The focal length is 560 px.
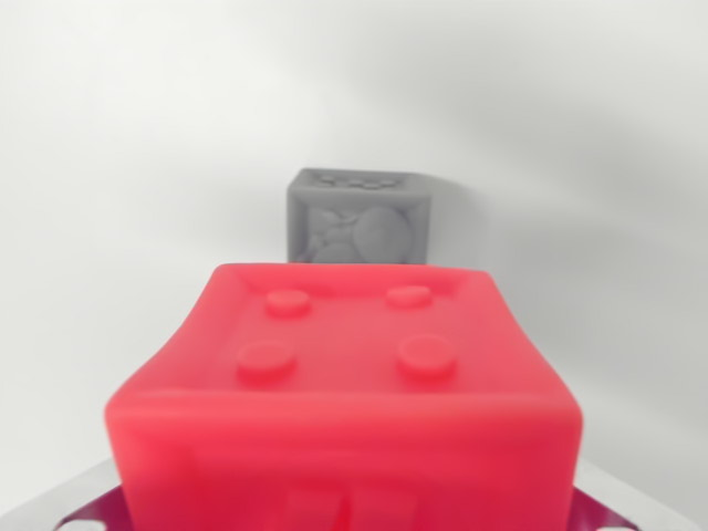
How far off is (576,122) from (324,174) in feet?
0.37

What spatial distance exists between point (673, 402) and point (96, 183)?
300 mm

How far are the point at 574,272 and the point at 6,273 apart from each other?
0.27 m

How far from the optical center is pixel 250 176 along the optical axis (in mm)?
256

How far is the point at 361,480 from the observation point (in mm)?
68

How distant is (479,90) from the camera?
245 mm

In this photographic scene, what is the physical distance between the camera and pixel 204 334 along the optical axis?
0.262 feet

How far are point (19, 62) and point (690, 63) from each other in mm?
289

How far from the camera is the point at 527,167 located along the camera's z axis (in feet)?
0.83

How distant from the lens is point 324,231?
21.3 centimetres

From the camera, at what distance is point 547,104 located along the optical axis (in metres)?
0.25

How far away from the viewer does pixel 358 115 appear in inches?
9.78

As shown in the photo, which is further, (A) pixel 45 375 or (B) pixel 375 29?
(A) pixel 45 375

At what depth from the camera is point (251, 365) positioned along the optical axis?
0.228 feet

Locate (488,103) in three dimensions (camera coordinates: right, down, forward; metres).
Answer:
(0.055, -0.072, 0.246)

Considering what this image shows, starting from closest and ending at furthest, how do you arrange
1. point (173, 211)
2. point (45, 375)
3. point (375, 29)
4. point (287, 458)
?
point (287, 458)
point (375, 29)
point (173, 211)
point (45, 375)

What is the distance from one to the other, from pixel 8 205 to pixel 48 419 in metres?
0.11

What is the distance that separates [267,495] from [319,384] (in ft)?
0.05

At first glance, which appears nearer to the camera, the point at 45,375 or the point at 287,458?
the point at 287,458

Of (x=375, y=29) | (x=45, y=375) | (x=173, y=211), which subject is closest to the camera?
(x=375, y=29)

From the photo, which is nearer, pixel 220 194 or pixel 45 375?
pixel 220 194

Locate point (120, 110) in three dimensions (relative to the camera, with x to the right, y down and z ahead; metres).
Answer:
(-0.107, -0.070, 0.249)

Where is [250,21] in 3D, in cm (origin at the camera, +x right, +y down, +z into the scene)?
(-4.8, -10.4, 23.9)
